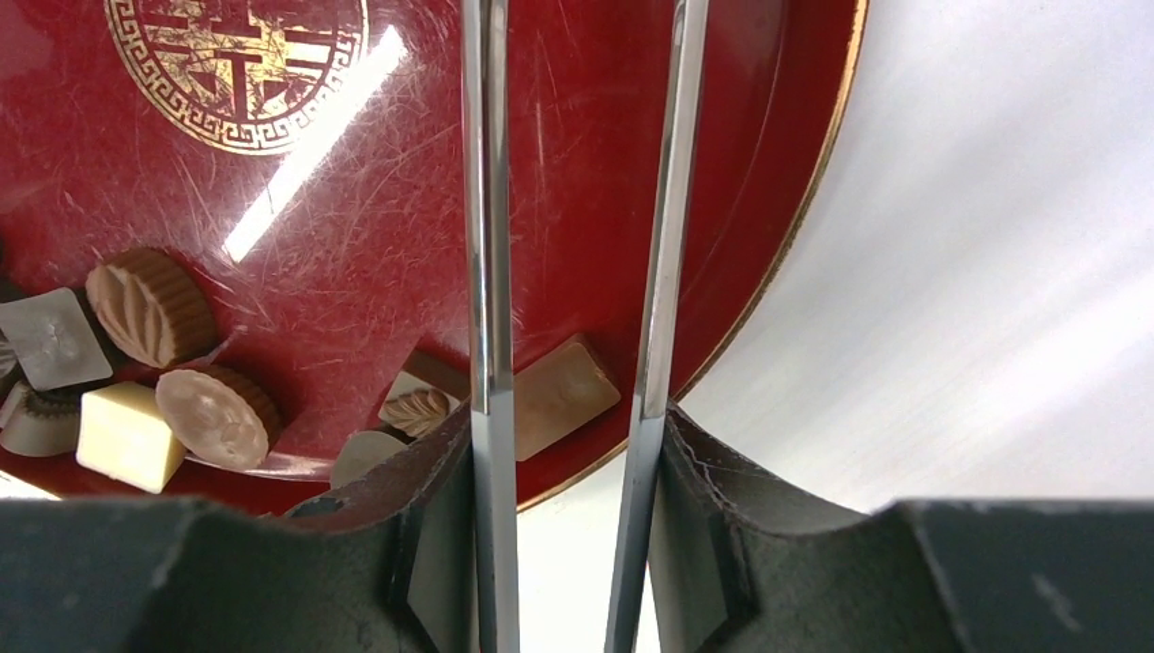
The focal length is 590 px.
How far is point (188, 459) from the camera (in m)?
0.193
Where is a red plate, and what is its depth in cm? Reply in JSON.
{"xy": [230, 132], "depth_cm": 16.1}
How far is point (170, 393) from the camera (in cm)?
16.9
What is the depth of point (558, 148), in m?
0.157
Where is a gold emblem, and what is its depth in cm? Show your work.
Pixel: (238, 64)
Edges: (132, 77), (344, 77)
Apparent size = 344 − 132 = 212 px
Physical size ≈ 5.9 cm
Depth = focal length × physical size / apparent size = 590 × 5.9 / 212 = 16.4 cm
